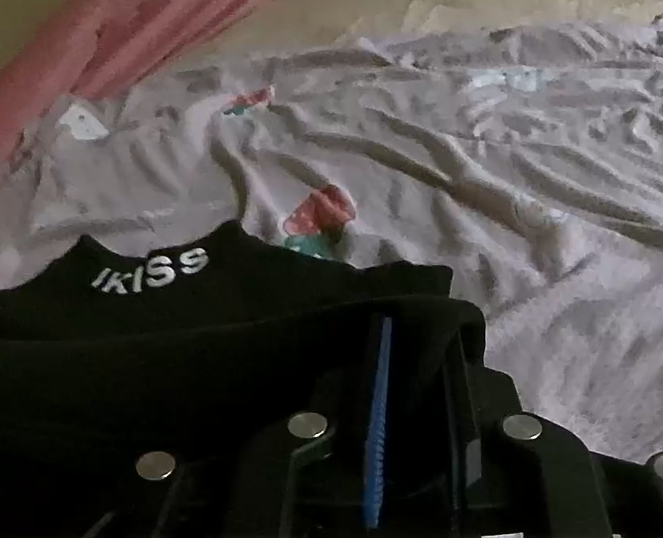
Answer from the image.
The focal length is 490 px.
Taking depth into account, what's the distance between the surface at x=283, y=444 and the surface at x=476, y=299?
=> 17.7cm
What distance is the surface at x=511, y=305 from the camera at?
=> 22.5cm
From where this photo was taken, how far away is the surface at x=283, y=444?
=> 7.6cm
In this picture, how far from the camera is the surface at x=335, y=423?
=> 8.2cm
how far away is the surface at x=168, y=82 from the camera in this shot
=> 64.6cm
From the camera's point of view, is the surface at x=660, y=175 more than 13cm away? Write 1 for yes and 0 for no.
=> 1
